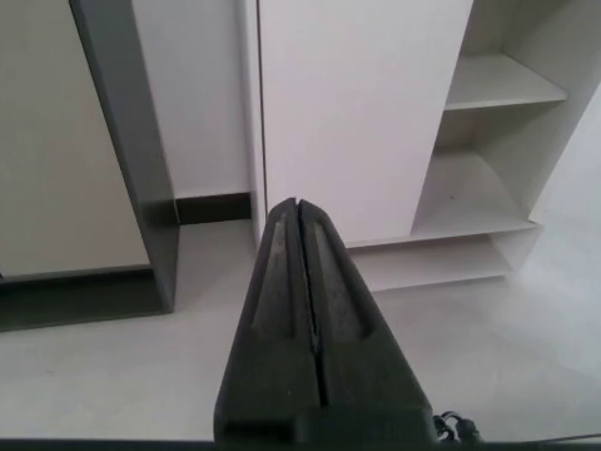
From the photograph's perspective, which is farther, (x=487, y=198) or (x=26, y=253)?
(x=487, y=198)

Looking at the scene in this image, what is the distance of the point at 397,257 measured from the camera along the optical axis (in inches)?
37.60

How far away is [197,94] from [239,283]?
425 mm

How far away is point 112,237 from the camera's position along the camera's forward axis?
0.676 meters

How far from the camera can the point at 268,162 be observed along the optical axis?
0.636 metres

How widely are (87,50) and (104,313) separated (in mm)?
529

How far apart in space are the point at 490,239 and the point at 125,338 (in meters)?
0.844

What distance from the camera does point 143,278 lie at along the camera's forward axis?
85.8cm

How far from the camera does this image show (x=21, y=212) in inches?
24.10

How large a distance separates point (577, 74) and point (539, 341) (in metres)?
0.499

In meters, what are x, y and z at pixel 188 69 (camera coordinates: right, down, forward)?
(-0.231, -0.321, 0.830)

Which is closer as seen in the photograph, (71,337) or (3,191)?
(3,191)

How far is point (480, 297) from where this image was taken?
0.921 metres

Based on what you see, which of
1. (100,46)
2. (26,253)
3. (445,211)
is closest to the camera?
(100,46)

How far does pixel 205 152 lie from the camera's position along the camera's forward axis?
959 millimetres

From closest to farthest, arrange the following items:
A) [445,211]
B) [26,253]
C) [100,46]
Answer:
[100,46] → [26,253] → [445,211]

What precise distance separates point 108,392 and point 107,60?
57.1cm

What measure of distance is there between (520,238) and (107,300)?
0.884 meters

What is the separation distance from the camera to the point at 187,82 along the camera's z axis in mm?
844

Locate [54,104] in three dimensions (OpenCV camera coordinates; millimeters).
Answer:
(-326, -161, 516)

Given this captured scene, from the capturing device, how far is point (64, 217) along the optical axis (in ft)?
2.073

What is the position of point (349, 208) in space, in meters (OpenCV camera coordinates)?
(0.086, -0.029, 0.739)

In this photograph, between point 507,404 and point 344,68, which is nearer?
point 344,68
